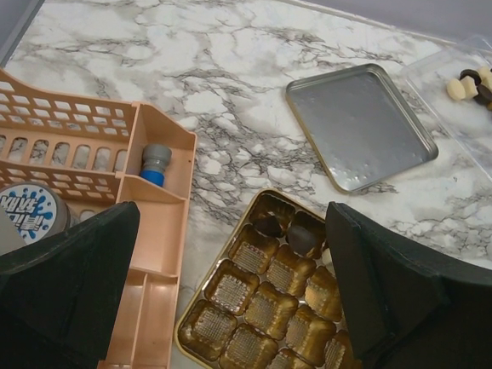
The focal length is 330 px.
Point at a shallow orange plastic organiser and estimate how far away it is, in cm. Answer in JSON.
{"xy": [15, 115], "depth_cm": 36.8}
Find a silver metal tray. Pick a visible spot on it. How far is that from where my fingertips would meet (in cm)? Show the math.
Where the fingertips would meet: at (231, 211), depth ≈ 14.9 cm
Silver metal tray: at (363, 130), depth ≈ 49.3 cm
Ahead = object depth - fingertip depth = 49.3 - 14.9 = 34.4 cm
Right of the fingertips ≈ 18.1 cm
Down from the fingertips ≈ -7.5 cm
Distance = sqrt(ahead^2 + right^2 + down^2) = sqrt(34.4^2 + 18.1^2 + (-7.5)^2) = 39.6 cm
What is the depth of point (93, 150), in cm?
40.1
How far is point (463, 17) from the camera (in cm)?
59.3
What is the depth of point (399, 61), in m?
0.576
